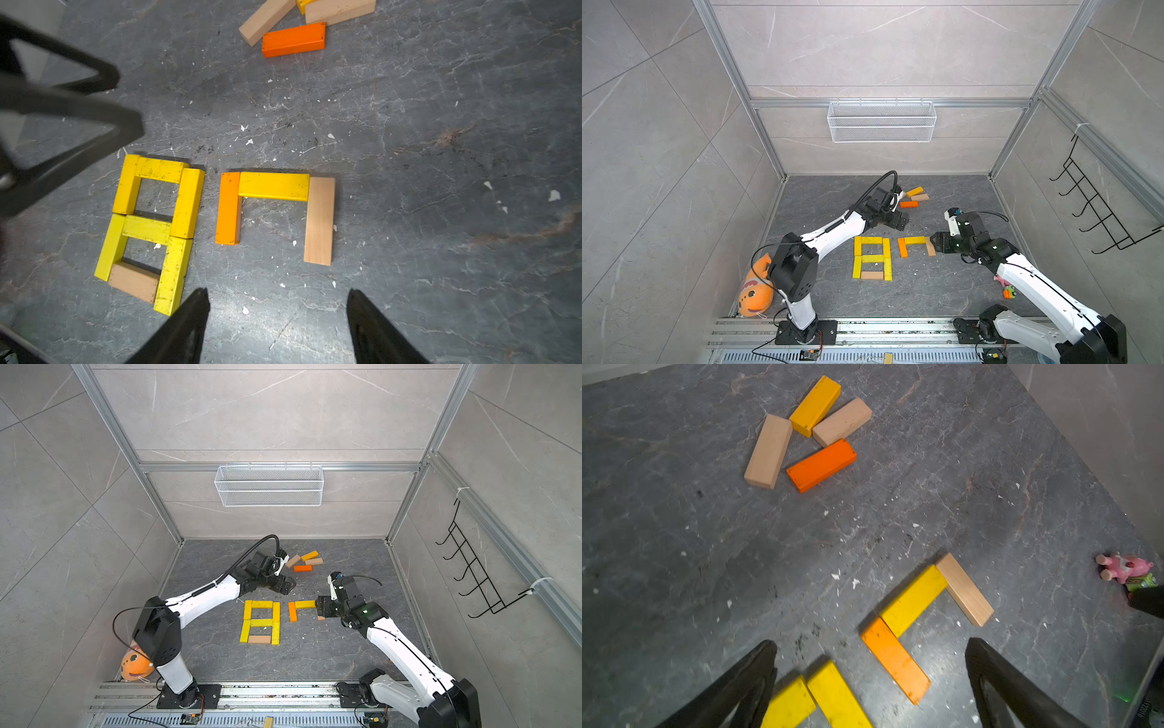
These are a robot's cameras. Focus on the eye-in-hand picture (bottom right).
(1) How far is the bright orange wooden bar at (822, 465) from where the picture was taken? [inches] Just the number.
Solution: 10.2
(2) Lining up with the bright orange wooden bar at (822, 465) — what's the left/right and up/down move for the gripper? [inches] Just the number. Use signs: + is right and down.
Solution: [-2.5, -1.9]
